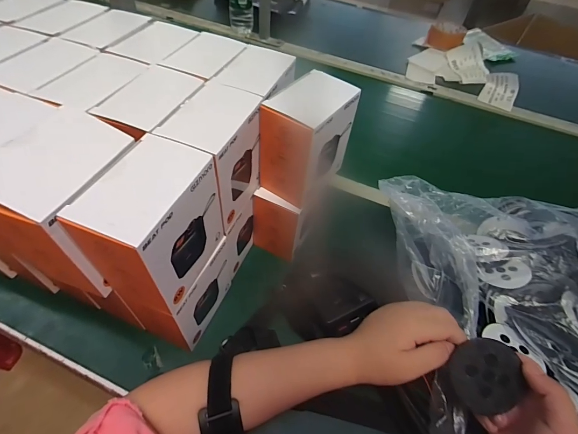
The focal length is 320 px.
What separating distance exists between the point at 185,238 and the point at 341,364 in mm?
193

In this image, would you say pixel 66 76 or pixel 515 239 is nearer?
pixel 66 76

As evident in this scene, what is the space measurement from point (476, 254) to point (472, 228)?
9.1cm

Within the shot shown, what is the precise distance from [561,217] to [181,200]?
0.50m

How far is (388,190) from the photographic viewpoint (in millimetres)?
422

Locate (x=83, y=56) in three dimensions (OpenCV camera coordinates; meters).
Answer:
(-0.217, -0.170, 0.333)

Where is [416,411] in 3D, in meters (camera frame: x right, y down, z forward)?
(0.126, 0.192, 0.312)

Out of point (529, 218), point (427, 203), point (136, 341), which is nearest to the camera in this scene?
point (136, 341)

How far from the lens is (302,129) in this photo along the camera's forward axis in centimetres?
29.7

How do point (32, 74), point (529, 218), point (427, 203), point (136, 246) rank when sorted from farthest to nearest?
point (529, 218), point (427, 203), point (32, 74), point (136, 246)

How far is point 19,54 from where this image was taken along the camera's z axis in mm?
325

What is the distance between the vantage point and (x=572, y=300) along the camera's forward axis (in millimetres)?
370

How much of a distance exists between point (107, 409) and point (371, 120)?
0.88m

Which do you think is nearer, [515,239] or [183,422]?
[183,422]

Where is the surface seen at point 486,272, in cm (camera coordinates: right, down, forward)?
(25.4, 7.1, 40.6)

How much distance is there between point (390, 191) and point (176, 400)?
13.29 inches

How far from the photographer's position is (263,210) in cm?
39.6

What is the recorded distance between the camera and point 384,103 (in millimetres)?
875

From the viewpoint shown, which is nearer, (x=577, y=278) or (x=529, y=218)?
(x=577, y=278)

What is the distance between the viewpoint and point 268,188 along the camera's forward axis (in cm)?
38.7

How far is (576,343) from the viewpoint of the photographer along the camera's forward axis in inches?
13.47

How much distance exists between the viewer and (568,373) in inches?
12.59

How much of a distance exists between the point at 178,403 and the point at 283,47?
90.1 centimetres
